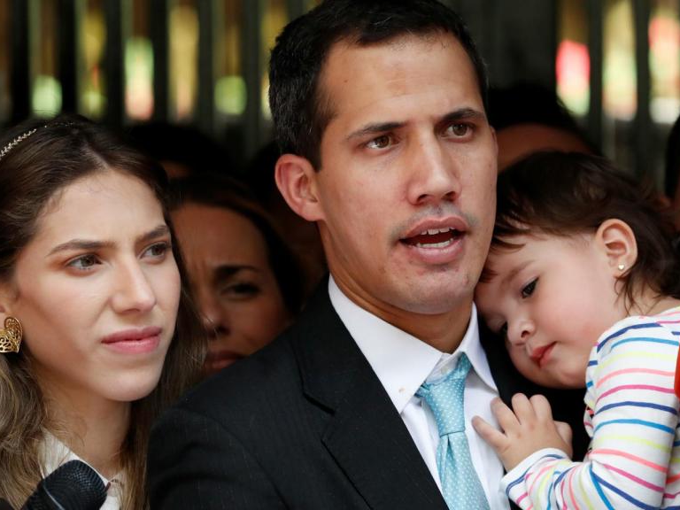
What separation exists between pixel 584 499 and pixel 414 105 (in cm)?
82

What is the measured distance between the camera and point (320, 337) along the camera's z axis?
262 cm

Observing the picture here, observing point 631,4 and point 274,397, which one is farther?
point 631,4

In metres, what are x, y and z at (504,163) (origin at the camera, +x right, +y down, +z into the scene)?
(0.48, -0.27, 3.85)

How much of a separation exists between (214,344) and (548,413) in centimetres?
123

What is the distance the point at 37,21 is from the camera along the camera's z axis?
497cm

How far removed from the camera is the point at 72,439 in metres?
2.79

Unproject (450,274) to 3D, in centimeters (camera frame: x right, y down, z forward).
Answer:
(22, 4, 255)

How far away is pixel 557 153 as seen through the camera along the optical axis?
296 cm

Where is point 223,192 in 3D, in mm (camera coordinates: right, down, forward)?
(-344, -185, 3880)

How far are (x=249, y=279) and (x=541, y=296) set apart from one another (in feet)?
4.05

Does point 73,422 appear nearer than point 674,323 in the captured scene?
No

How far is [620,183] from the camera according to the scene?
9.44 ft

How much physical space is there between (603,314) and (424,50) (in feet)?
2.13

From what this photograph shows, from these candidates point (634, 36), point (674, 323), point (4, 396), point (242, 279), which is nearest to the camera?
point (674, 323)

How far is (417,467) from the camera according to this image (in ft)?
7.98

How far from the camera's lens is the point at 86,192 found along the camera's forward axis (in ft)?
9.17

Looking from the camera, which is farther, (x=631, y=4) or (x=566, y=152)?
(x=631, y=4)

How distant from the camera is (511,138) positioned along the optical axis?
4.08 meters

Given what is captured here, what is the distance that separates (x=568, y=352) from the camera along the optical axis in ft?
8.76

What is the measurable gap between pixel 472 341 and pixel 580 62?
245cm

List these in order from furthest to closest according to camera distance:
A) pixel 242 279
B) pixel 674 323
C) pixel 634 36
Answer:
pixel 634 36
pixel 242 279
pixel 674 323

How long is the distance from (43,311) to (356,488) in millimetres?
800
